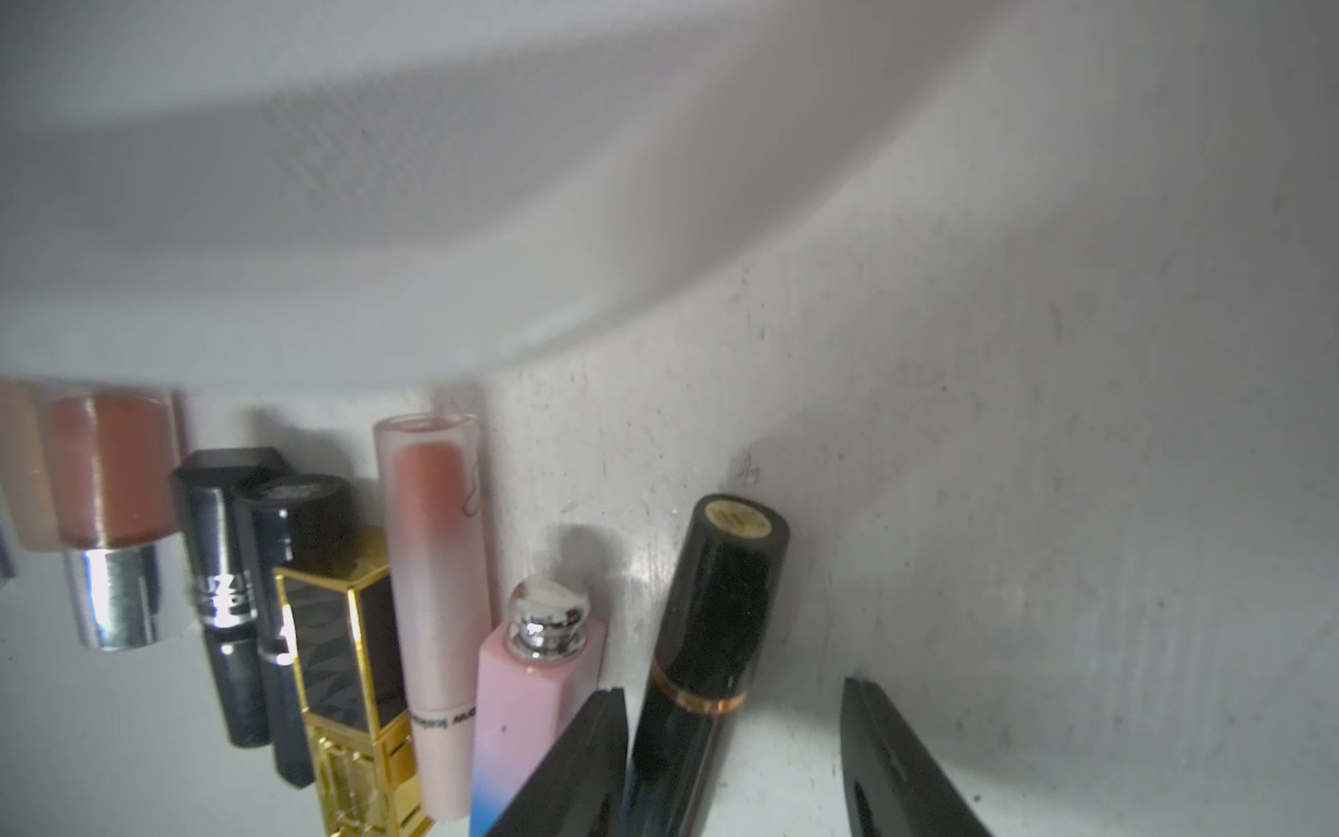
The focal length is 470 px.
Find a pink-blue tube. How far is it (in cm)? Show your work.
Pixel: (530, 711)
Opposite edges: (472, 784), (581, 593)
Size in the image = √((581 − 472)² + (784 − 593)²) = 220 px
Real size ≈ 4.9 cm
Depth = focal length × real size / size in the image = 470 × 4.9 / 220 = 10.5 cm
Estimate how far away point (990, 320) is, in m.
0.07
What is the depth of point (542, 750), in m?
0.10
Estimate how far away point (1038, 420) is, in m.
0.08
